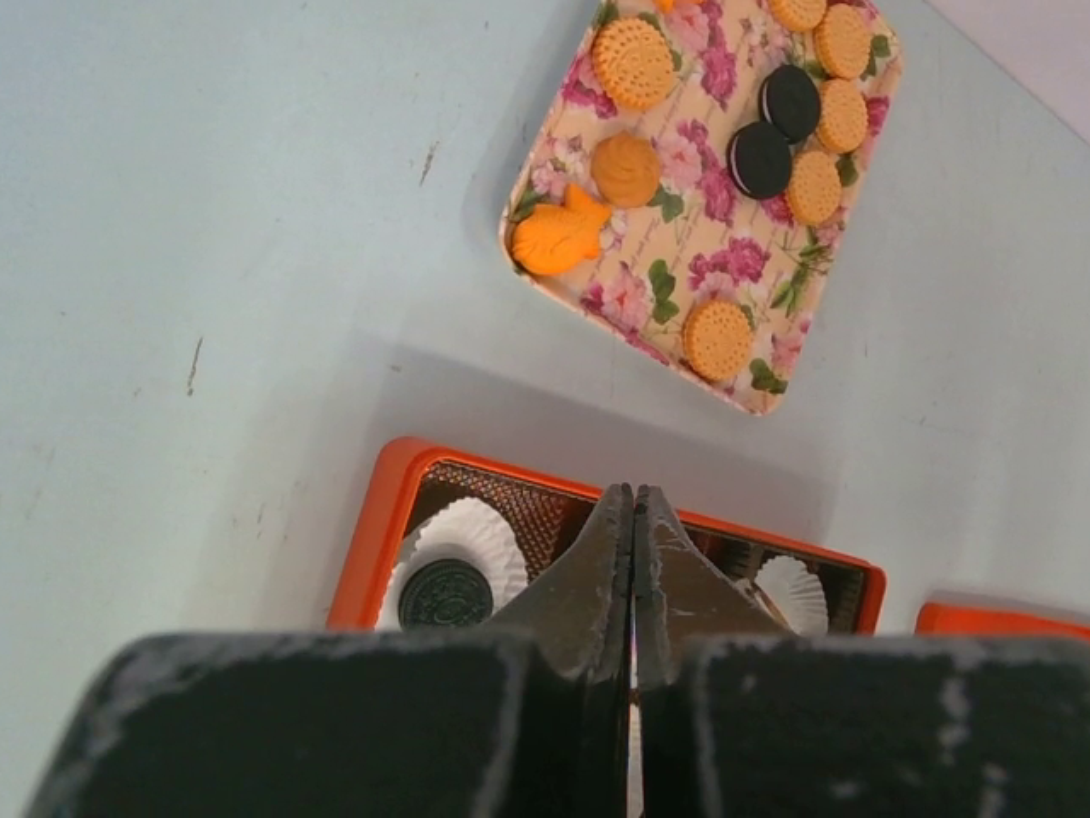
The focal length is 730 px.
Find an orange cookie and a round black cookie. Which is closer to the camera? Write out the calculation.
Orange cookie: pixel (631, 46), depth: about 39.7 cm
Round black cookie: pixel (762, 162), depth: about 45.0 cm
Depths: 39.7 < 45.0
Closer to the camera: orange cookie
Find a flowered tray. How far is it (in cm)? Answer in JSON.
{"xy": [705, 246], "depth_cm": 44.4}
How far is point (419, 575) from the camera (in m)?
0.352
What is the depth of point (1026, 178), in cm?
63.3
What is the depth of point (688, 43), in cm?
42.7
